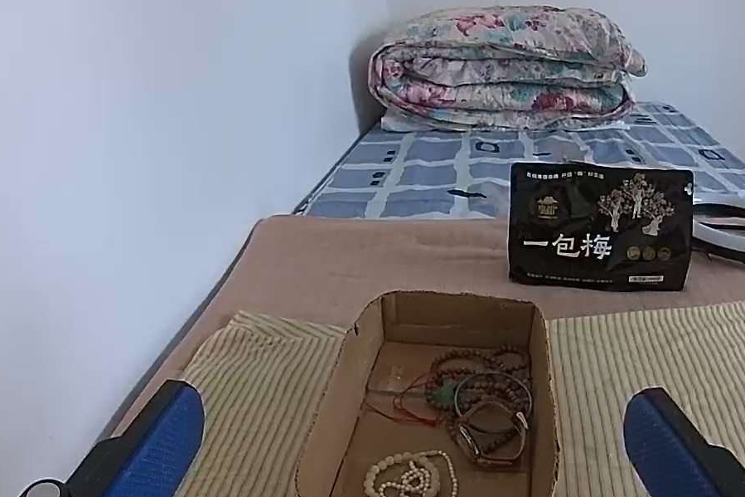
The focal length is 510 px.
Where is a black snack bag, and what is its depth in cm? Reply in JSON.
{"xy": [602, 234], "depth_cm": 59.7}
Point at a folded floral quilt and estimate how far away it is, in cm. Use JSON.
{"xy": [506, 68], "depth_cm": 127.7}
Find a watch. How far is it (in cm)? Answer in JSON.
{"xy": [494, 437], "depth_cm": 40.9}
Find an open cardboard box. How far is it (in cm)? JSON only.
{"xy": [324, 433], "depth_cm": 37.3}
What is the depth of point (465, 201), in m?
0.906
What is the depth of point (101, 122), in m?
0.439
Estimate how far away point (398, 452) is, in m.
0.402
